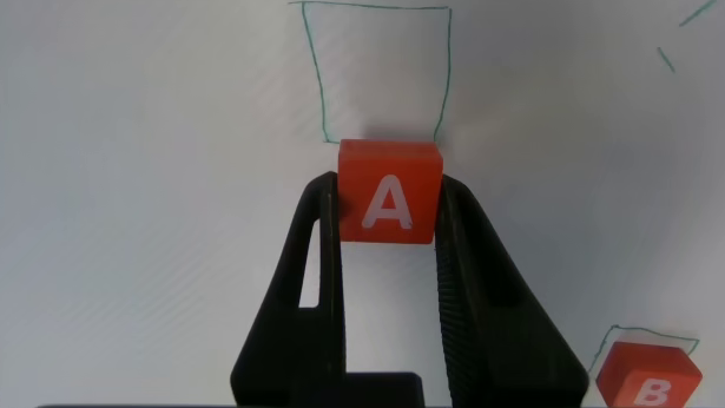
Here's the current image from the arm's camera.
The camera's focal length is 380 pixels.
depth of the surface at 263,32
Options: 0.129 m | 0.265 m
0.129 m
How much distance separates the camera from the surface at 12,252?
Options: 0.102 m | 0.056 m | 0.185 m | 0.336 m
0.185 m
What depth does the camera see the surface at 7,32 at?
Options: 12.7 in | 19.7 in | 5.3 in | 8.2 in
5.3 in
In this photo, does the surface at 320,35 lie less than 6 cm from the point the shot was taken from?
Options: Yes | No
No
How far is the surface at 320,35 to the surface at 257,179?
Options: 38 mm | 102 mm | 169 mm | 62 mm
62 mm
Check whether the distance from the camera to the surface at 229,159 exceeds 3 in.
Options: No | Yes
Yes
